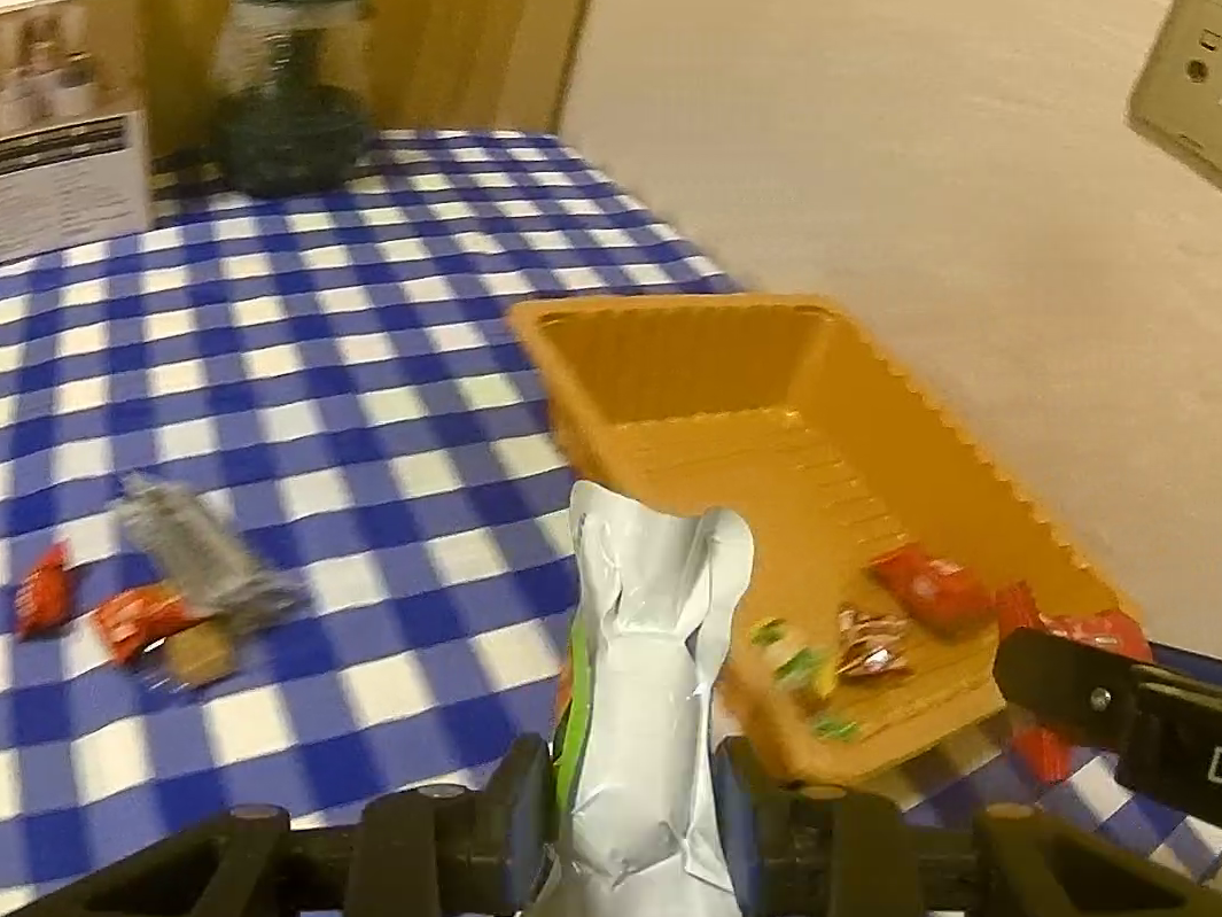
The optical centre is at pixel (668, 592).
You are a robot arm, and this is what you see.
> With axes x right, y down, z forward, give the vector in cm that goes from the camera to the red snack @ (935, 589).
(14.4, 2.2, 39.0)
